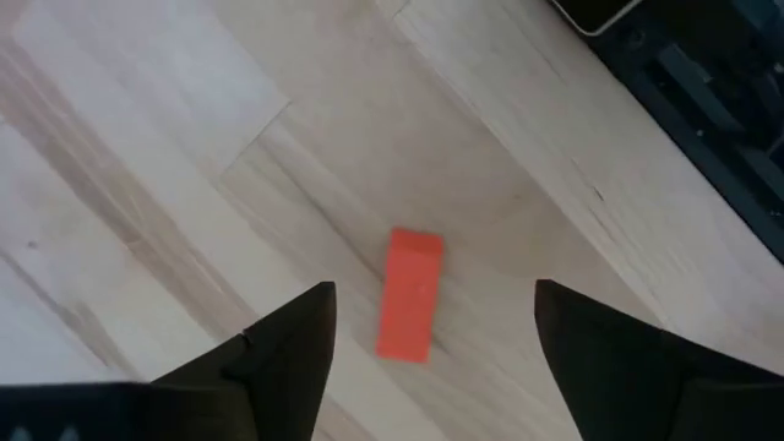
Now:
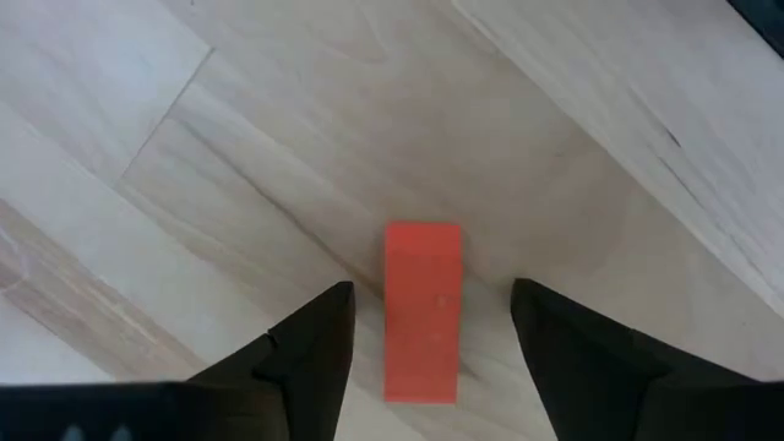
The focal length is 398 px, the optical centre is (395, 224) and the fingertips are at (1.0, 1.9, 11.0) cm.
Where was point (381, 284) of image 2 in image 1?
[382, 272]
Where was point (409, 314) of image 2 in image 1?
[398, 294]
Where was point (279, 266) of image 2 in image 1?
[315, 252]
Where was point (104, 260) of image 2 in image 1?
[197, 231]
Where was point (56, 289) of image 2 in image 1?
[163, 248]
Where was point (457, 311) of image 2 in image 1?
[433, 298]
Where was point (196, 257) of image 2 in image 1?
[260, 238]
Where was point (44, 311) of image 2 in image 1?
[153, 262]
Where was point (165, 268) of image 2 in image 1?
[239, 242]
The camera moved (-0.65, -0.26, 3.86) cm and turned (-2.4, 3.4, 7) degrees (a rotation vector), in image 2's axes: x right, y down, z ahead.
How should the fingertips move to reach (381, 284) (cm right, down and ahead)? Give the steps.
In image 1: (382, 272)
Lens distortion: small
With the camera's turn undone = (382, 272) rotated by (2.4, -3.4, -7) degrees = (363, 258)
Shift in y = 258 − 284 = -26 px
Pixels from centre = 258 − 224 = 34 px
Depth = (focal length × move down − pixels from centre × move ahead) ÷ shift = (398 × (-0.26) − 34 × 3.86) ÷ (-26) = (-103.48 − 131.24) ÷ (-26) = -234.72 ÷ (-26) = 9.0 cm
Right of the camera = (x − centre x) × depth ÷ focal length = (381 − 395) × 9.0 ÷ 398 = -0.3 cm
Down from the camera = (y − centre y) × depth ÷ focal length = (284 − 224) × 9.0 ÷ 398 = 1.4 cm
Offset = (right, down, depth) − fingertips = (-0.3, 1.4, 9.0) − (1.0, 1.9, 11.0) = (-1.3, -0.5, -2.0) cm
Is that point where the fingertips would close? maybe
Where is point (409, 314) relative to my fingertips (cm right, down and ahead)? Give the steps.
In image 1: (398, 294)
Lens distortion: small
With the camera's turn undone = (398, 294) rotated by (2.4, -3.4, -7) degrees = (382, 278)
Shift in y = 278 − 314 = -36 px
Pixels from centre = 278 − 224 = 54 px
Depth = (focal length × move down − pixels from centre × move ahead) ÷ shift = (398 × (-0.26) − 54 × 3.86) ÷ (-36) = (-103.48 − 208.44) ÷ (-36) = -311.92 ÷ (-36) = 8.7 cm
Right of the camera = (x − centre x) × depth ÷ focal length = (409 − 395) × 8.7 ÷ 398 = 0.3 cm
Down from the camera = (y − centre y) × depth ÷ focal length = (314 − 224) × 8.7 ÷ 398 = 2.0 cm
Offset = (right, down, depth) − fingertips = (0.3, 2.0, 8.7) − (1.0, 1.9, 11.0) = (-0.7, 0.1, -2.3) cm
Is that point where the fingertips would close? yes
